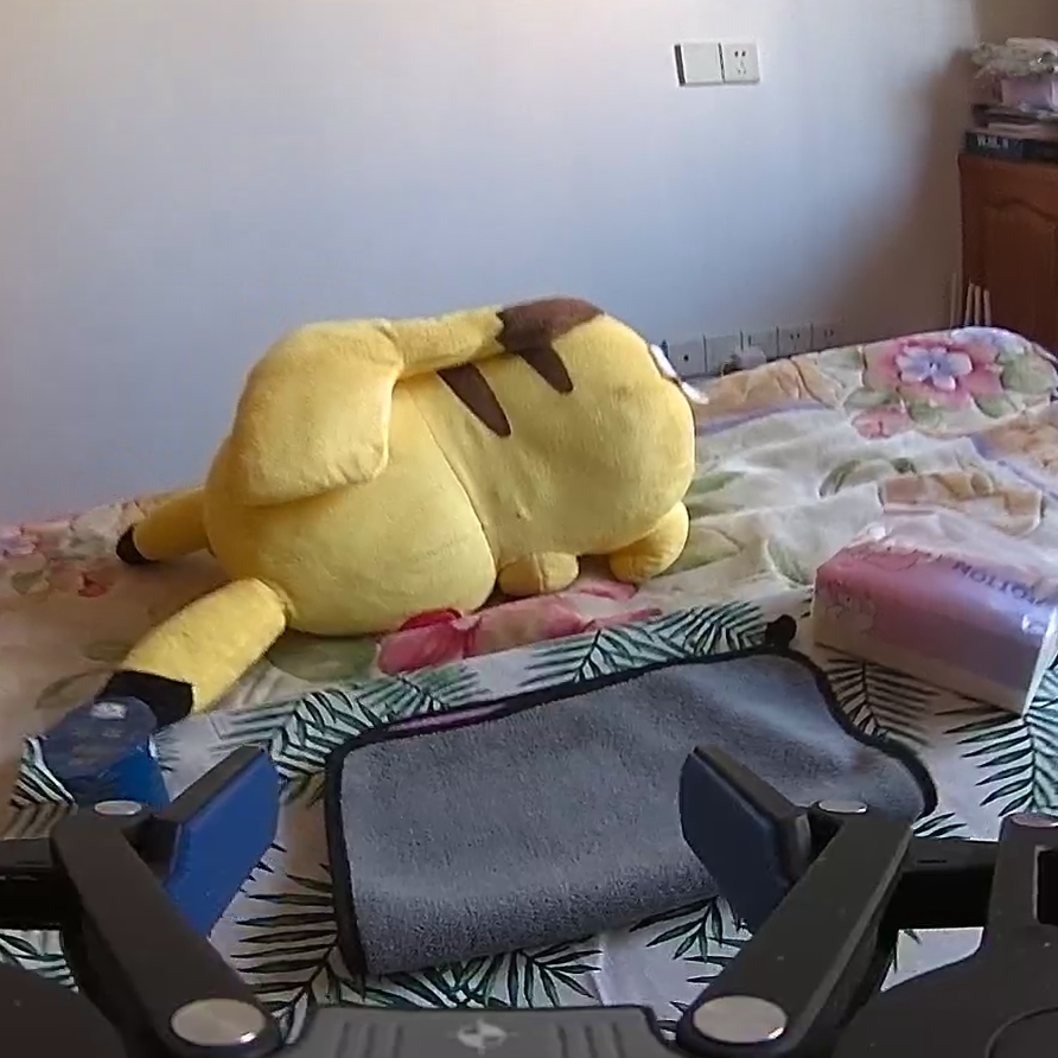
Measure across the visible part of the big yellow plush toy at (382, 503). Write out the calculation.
Real size ~ 22.3 cm
Edge pixels: (329, 324), (416, 614)
Apparent size = sqrt((416 - 329)**2 + (614 - 324)**2) = 303 px
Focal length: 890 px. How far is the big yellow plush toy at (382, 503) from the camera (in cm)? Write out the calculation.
Depth = focal length * real size / apparent size = 890 * 22.3 / 303 = 65.5 cm
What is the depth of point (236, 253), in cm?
149.5
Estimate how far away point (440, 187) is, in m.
1.508
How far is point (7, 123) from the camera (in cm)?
129.4
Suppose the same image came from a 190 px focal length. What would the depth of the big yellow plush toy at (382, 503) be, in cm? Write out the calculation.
Depth = focal length * real size / apparent size = 190 * 22.3 / 303 = 14.0 cm
